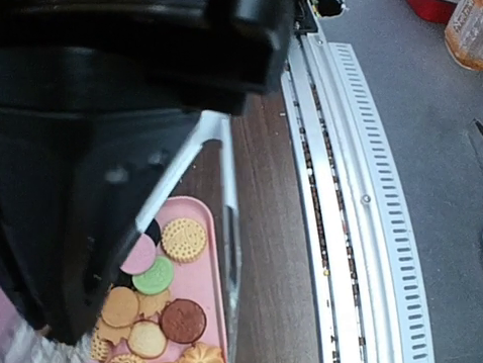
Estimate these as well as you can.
* **approx. length of the green cookie @ x=157, y=279 (inches):** 1.7
* **the dark red cookie @ x=183, y=320 measured width (inches):** 1.8
* **the pink tray depth estimate (inches):** 13.6
* **the dark red cookie @ x=183, y=320 camera distance (inches):** 12.5
* **point-to-point distance the pink cookie @ x=138, y=264–the green cookie @ x=157, y=279 (inches):** 1.0
